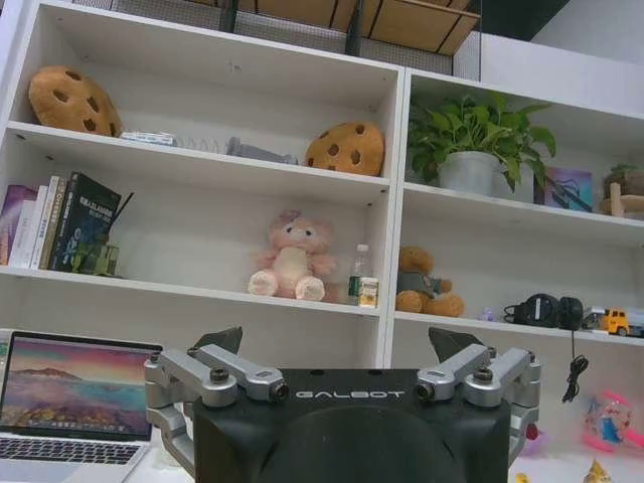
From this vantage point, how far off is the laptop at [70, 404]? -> Roughly 79.8 centimeters.
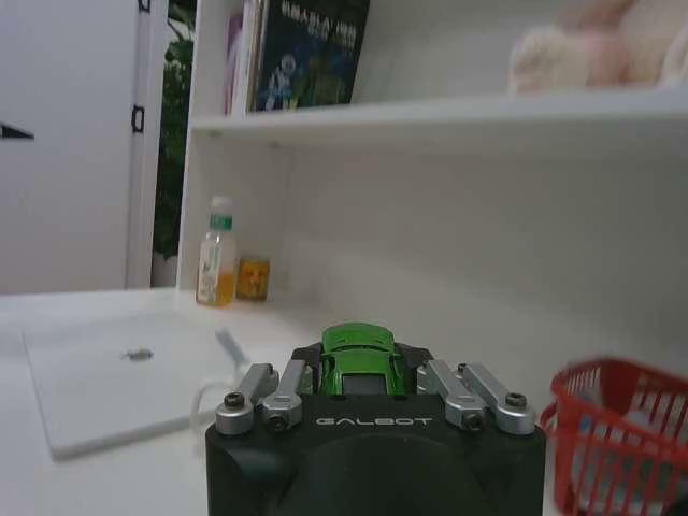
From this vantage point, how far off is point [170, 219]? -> Roughly 256.5 centimeters.
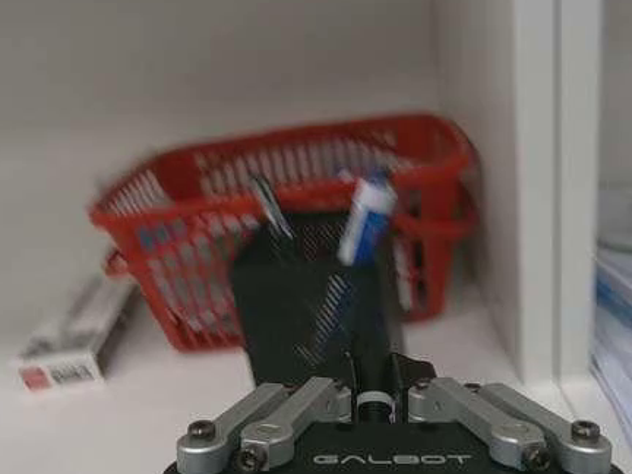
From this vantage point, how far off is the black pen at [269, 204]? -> Roughly 31.3 centimeters.
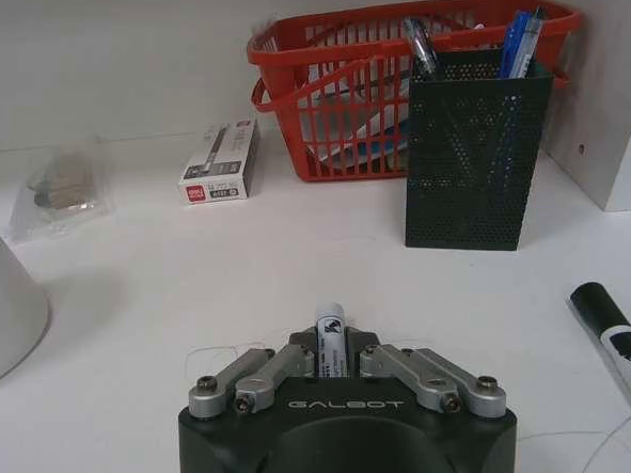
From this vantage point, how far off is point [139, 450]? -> Roughly 18.6 centimeters.
